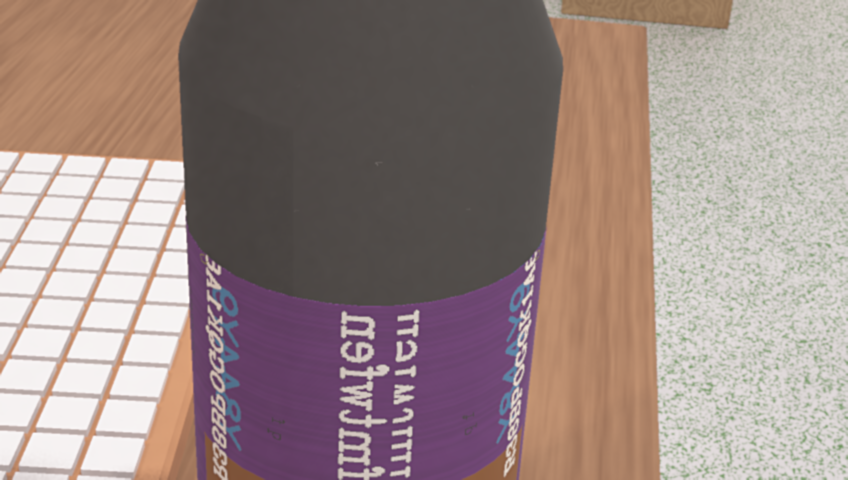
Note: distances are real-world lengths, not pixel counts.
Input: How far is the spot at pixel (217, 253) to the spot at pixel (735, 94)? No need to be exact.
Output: Around 241 cm.
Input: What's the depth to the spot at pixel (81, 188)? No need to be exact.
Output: Around 56 cm.
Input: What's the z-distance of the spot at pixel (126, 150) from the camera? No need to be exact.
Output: Around 63 cm.
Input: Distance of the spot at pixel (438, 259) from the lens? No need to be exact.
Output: Around 25 cm.
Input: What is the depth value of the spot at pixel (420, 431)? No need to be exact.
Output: Around 27 cm.
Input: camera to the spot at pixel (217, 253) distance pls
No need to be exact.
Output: Around 26 cm.
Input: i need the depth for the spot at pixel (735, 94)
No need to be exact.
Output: Around 257 cm.
